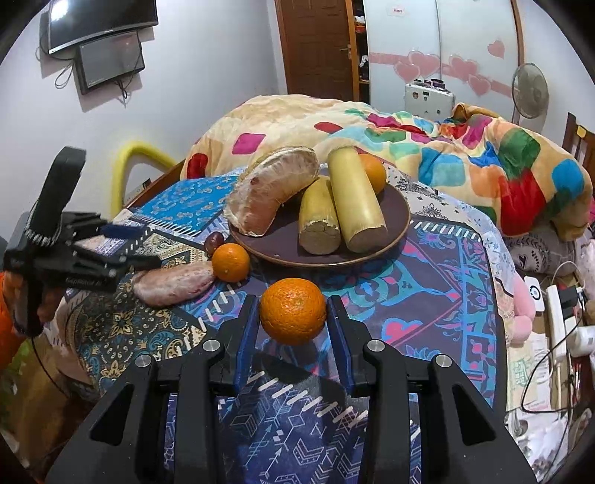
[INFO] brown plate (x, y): (398, 223)
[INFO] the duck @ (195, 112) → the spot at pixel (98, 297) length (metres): No duck visible
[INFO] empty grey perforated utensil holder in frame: No
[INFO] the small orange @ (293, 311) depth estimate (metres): 0.108
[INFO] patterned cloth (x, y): (428, 298)
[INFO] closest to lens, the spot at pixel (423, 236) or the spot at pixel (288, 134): spot at pixel (423, 236)
